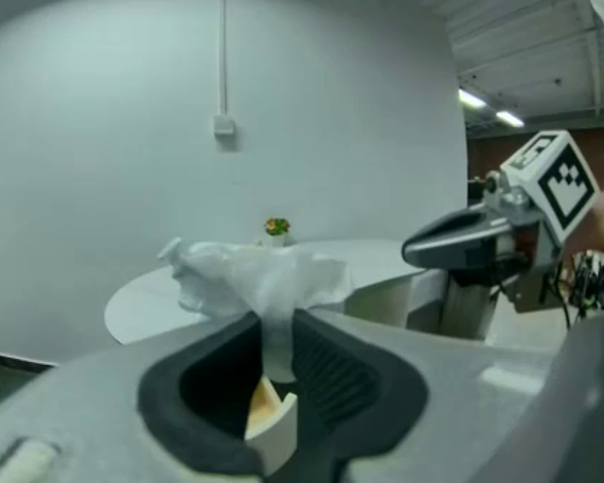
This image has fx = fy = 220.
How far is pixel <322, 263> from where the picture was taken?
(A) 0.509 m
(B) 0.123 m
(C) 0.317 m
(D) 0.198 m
(B)

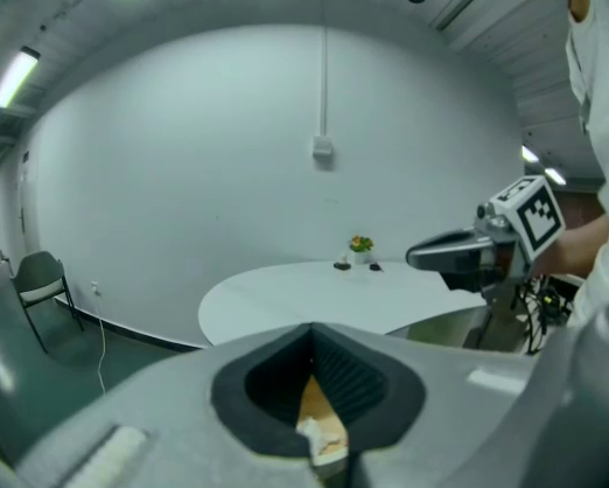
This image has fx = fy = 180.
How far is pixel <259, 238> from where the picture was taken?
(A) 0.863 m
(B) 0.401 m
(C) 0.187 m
(A)

